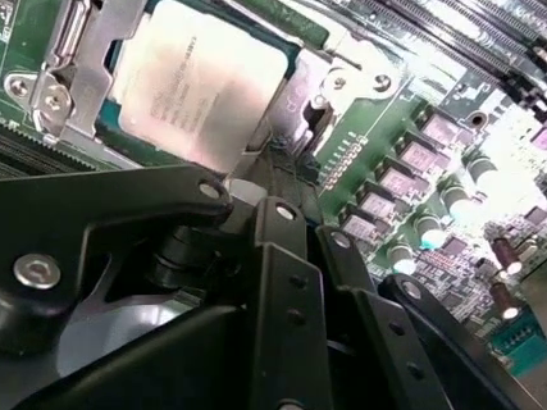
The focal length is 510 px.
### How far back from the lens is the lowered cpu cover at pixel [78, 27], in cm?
Along the camera's viewing axis, the lowered cpu cover at pixel [78, 27] is 13.6 cm out.

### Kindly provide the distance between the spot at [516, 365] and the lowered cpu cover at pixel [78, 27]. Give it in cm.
The segment joining the spot at [516, 365] and the lowered cpu cover at pixel [78, 27] has a length of 19.8 cm.

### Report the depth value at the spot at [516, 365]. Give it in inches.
The spot at [516, 365] lies at roughly 8.0 in from the camera.

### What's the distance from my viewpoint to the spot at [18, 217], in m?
From the lens, the spot at [18, 217] is about 0.076 m away.

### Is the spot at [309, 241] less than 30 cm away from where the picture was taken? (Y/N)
Y.

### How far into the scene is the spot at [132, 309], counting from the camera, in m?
Seen from the camera, the spot at [132, 309] lies at a depth of 0.195 m.

